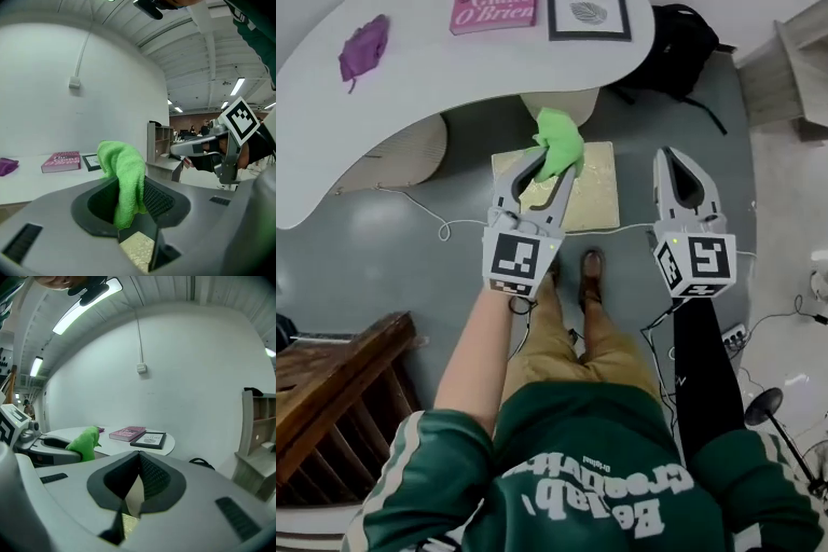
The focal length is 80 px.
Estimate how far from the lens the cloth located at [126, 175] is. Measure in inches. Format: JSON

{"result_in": 3.9}

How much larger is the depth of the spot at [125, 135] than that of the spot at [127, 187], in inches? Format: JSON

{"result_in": 32.9}

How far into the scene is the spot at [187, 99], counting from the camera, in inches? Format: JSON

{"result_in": 143.1}

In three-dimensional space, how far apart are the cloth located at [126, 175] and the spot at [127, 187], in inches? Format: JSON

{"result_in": 0.6}

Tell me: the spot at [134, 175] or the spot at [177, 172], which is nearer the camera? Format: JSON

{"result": "spot at [134, 175]"}

